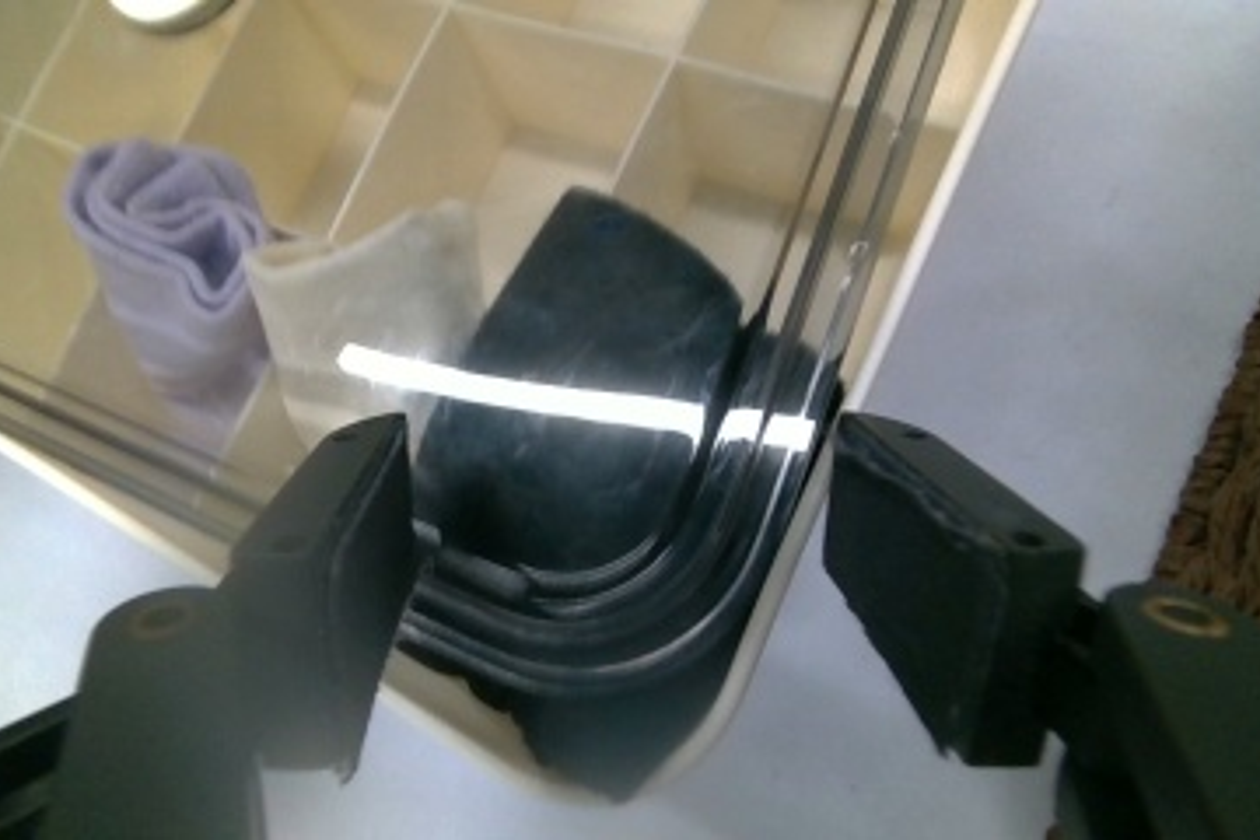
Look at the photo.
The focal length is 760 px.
Question: How far from the camera would you say the lilac cloth at pixel (162, 201) is?
1: 17.5 inches 2: 10.4 inches 3: 6.2 inches
Answer: 3

Question: Okay, and how long is the lilac cloth at pixel (162, 201)?
1: 2.2 inches 2: 1.1 inches
Answer: 1

Question: What is the depth value of the soft white cloth at pixel (383, 295)?
1: 19.4 inches 2: 10.1 inches 3: 5.3 inches 4: 2.8 inches
Answer: 3

